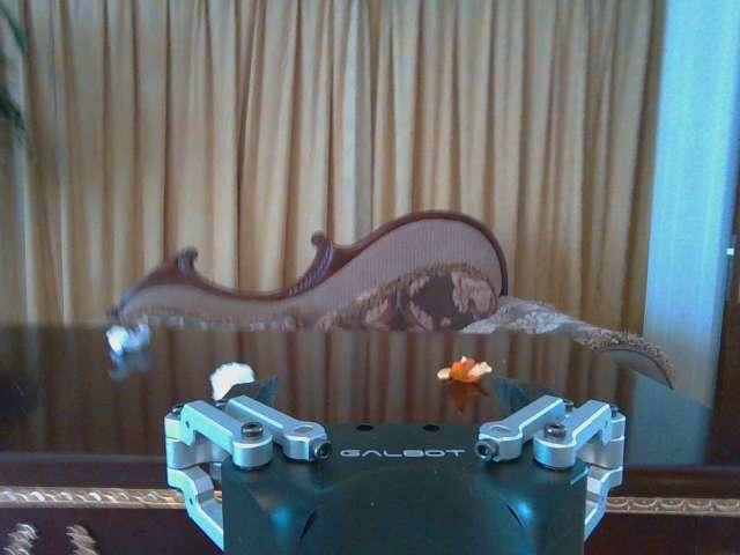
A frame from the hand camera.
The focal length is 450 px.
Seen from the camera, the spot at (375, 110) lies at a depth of 8 feet.
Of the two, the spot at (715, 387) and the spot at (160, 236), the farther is the spot at (160, 236).
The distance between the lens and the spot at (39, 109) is 8 feet.
